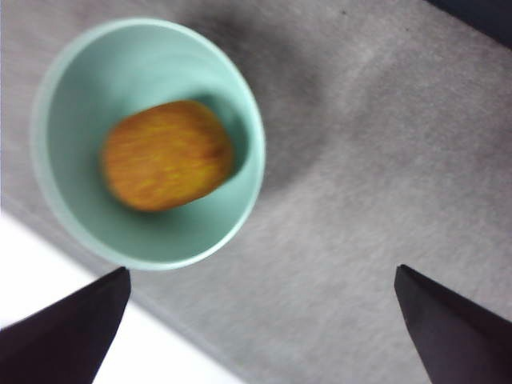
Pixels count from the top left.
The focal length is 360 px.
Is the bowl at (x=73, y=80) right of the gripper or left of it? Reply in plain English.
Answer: To grasp the bowl at (x=73, y=80), the jaws have to slide left.
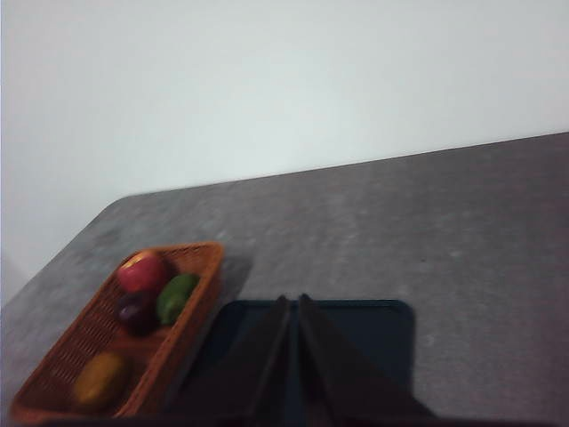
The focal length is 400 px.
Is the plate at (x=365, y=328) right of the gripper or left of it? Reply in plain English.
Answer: To grasp the plate at (x=365, y=328), the jaws have to slide right.
